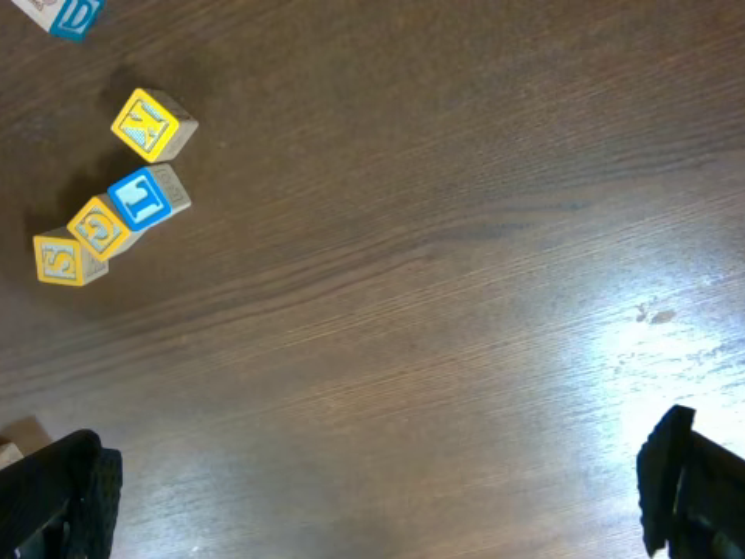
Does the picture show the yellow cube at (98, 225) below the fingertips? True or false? false
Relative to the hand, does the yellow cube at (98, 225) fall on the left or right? left
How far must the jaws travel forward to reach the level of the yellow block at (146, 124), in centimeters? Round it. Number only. 22
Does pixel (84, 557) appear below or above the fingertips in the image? below
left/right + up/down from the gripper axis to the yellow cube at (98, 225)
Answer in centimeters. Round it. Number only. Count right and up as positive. -16, -3
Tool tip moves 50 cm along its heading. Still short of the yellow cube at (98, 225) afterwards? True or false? false
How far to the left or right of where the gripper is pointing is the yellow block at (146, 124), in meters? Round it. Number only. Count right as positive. -0.12
